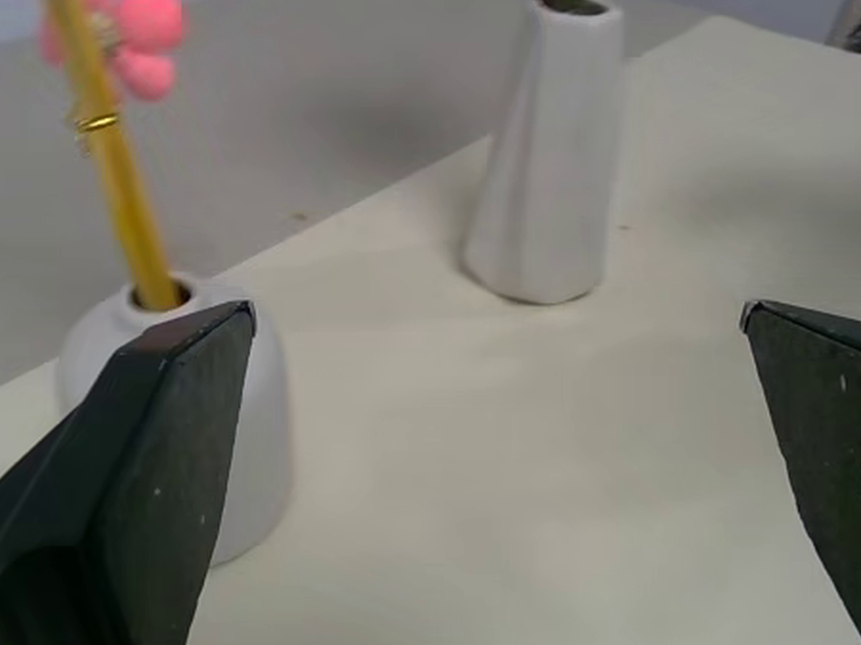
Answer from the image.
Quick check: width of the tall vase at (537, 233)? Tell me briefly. Measured across, the tall vase at (537, 233) comes to 5.9cm.
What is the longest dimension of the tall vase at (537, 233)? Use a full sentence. At full length, the tall vase at (537, 233) measures close to 13.6cm.
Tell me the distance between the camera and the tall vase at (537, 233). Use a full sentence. From the lens, the tall vase at (537, 233) is about 35.7cm away.
